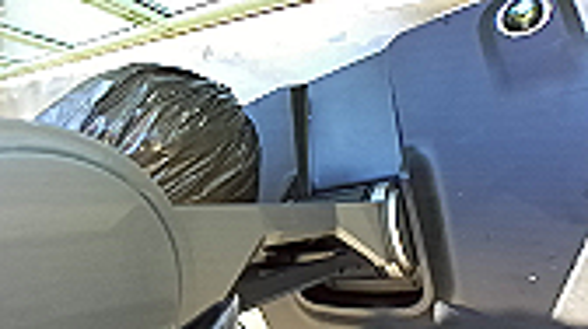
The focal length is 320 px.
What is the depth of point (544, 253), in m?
0.35
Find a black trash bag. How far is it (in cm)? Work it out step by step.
Location: (152, 110)
Endpoints: (92, 81), (258, 179)
Apparent size = √((258 - 92)² + (179 - 81)²) = 193 px
Physical size ≈ 21.5 cm
Depth = focal length × physical size / apparent size = 320 × 21.5 / 193 = 35.6 cm
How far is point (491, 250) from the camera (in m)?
0.38
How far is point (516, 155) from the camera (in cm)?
38.1
